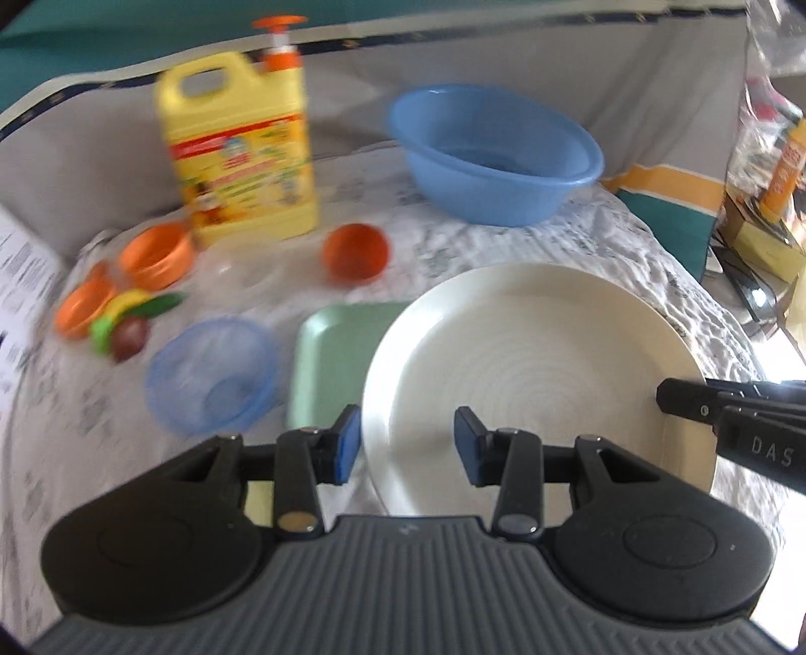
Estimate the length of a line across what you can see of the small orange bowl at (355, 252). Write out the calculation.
Actual span ≈ 6.6 cm
Edge pixels: (321, 255), (391, 255)
Apparent span = 391 - 321 = 70 px
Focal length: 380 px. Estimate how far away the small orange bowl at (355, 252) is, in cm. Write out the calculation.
Distance from the camera = focal length * actual span / apparent span = 380 * 6.6 / 70 = 35.8 cm
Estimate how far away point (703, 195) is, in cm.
41.4
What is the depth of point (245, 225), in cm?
38.4
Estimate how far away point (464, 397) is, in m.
0.177
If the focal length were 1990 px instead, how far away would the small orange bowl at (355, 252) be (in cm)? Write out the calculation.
Distance from the camera = focal length * actual span / apparent span = 1990 * 6.6 / 70 = 187.6 cm
